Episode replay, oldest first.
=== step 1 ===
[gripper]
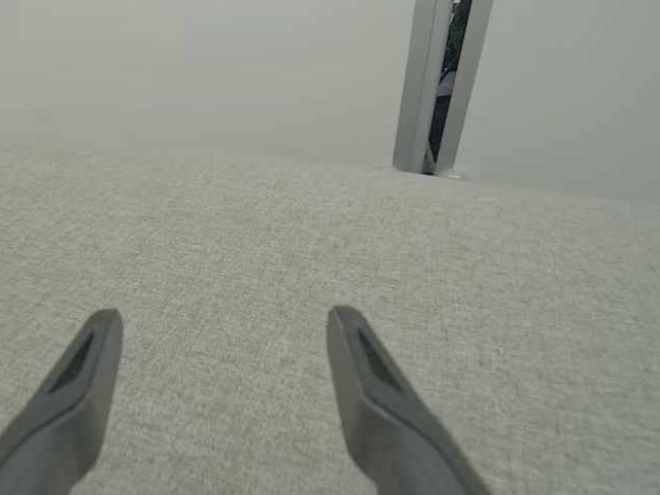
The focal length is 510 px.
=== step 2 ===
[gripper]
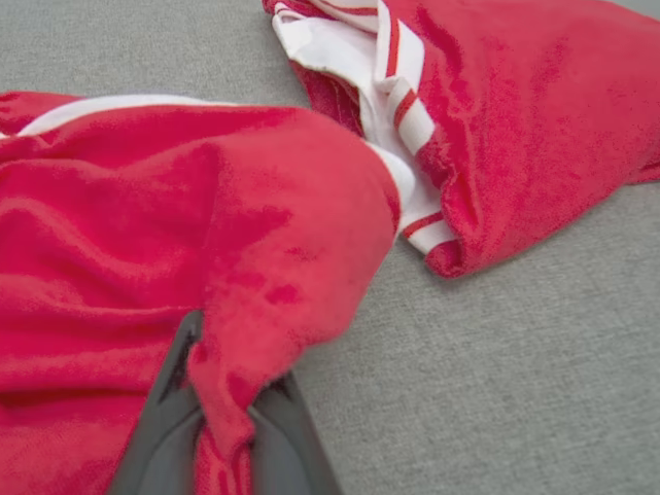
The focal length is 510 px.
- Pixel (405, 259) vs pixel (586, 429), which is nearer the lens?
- pixel (586, 429)
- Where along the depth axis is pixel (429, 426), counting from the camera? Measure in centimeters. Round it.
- roughly 15 centimeters
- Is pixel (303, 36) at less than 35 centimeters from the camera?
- yes
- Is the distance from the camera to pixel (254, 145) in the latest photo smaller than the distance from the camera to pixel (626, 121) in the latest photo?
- yes
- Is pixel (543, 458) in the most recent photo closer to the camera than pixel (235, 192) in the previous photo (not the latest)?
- yes
